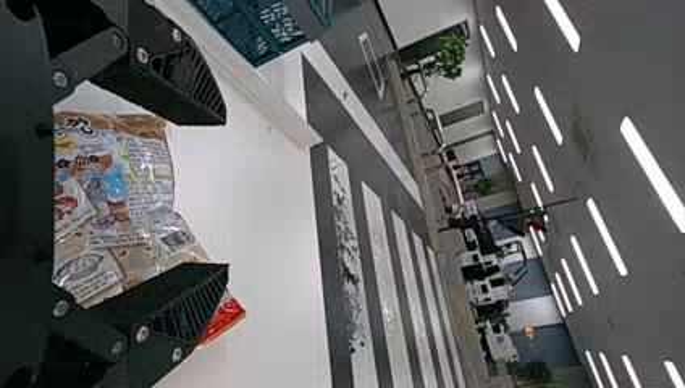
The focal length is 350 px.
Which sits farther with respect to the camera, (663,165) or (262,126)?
(663,165)

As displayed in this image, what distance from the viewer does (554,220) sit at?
898.4 cm

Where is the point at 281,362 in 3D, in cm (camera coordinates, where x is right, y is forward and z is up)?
(-8.6, 45.2, -22.1)

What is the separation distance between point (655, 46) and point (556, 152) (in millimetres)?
4120

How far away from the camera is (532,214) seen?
19.632 ft

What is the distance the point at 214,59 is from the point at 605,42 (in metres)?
4.62

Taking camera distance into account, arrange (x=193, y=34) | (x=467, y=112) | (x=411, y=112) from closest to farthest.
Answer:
(x=193, y=34) < (x=411, y=112) < (x=467, y=112)

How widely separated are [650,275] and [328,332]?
178.96 inches

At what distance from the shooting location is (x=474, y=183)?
45.302 feet

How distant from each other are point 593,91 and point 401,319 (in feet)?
12.18

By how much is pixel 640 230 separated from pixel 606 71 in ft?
6.50

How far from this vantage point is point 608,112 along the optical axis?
4.15m

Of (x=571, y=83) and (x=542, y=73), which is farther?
(x=542, y=73)

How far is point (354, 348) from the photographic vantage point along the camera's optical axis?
2.35m

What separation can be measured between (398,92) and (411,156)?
1618mm

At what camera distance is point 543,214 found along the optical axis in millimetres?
5960

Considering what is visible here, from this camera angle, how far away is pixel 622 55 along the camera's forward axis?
346.4cm

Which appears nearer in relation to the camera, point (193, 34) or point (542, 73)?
point (193, 34)

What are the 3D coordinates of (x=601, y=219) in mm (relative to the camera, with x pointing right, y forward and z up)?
(3965, 5438, -415)

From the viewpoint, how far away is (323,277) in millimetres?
2249

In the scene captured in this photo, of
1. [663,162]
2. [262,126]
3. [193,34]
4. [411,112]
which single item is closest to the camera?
[193,34]

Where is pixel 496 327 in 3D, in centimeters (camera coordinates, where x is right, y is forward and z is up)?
(353.8, 830.4, -321.0)

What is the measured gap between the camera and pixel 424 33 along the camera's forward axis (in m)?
9.28
